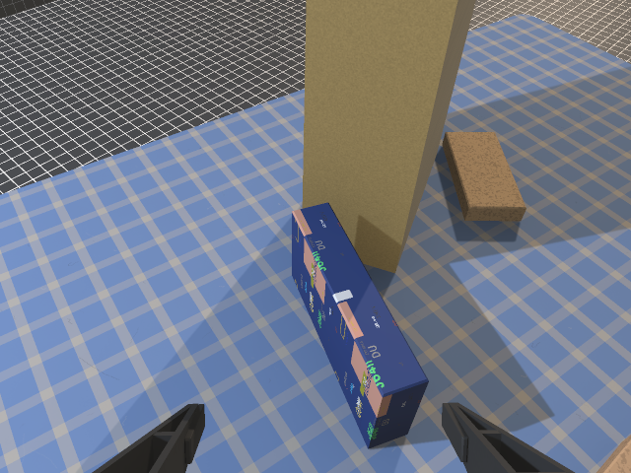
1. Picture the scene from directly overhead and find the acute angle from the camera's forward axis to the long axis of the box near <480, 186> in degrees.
3
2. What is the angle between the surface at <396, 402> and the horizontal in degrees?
90
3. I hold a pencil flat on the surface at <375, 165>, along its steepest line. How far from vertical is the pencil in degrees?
0
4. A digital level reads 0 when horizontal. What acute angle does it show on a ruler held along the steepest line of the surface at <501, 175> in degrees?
0
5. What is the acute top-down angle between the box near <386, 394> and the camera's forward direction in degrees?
23
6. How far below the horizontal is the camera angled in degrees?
48
